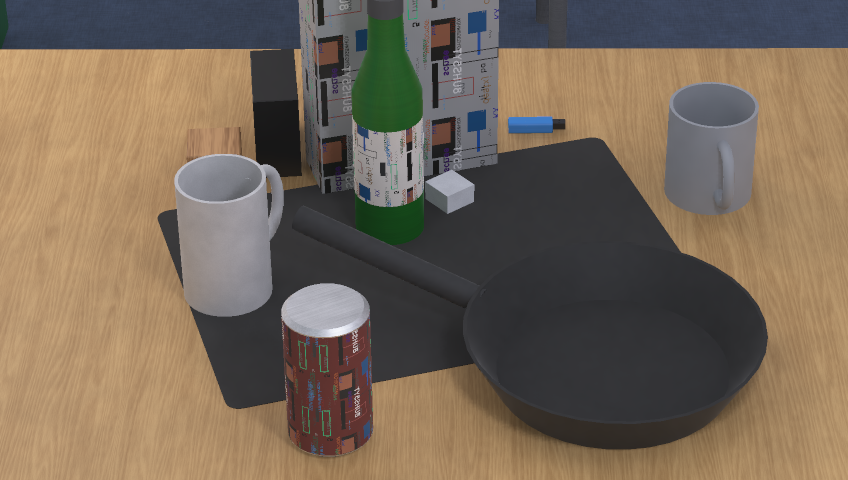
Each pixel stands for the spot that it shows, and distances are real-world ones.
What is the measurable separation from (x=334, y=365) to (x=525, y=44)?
2.23m

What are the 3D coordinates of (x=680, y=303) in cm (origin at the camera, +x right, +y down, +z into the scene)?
(21.2, 5.2, 187.3)

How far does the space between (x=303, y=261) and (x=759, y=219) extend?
1.321 feet

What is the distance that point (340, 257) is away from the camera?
6.407 ft

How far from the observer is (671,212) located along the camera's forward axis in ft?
6.58

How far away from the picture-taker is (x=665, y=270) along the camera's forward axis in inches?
74.00

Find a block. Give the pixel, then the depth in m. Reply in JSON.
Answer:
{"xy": [449, 191], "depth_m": 2.002}

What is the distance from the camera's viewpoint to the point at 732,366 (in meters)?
1.81

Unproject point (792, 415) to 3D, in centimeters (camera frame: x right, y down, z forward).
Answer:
(28.7, 13.7, 177.2)

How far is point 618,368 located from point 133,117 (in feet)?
1.92

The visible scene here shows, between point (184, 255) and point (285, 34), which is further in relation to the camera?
point (285, 34)

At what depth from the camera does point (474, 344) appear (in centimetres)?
179.3

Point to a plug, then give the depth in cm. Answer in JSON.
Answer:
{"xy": [535, 124], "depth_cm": 210.9}

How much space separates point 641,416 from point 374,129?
34.0 centimetres

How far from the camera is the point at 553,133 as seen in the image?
6.942 ft

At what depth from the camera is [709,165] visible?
6.474 feet

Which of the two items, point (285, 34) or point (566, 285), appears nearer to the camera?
point (566, 285)

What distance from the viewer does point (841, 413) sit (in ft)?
5.82
